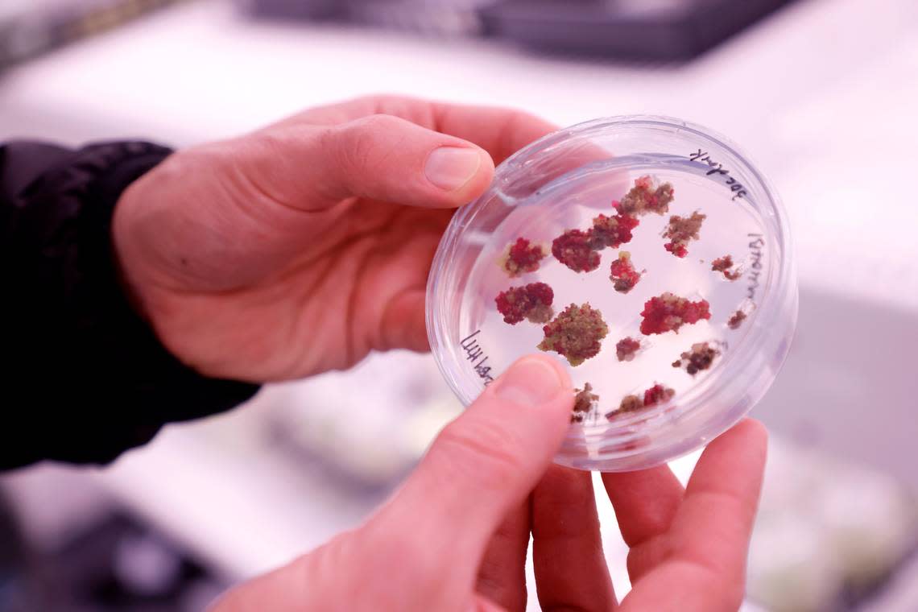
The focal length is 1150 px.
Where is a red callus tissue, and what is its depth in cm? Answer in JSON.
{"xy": [576, 333], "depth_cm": 28.7}
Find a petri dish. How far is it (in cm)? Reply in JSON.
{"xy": [634, 297], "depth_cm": 28.7}
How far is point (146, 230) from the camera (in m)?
0.323
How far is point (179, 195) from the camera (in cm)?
31.3
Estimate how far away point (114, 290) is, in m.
0.338
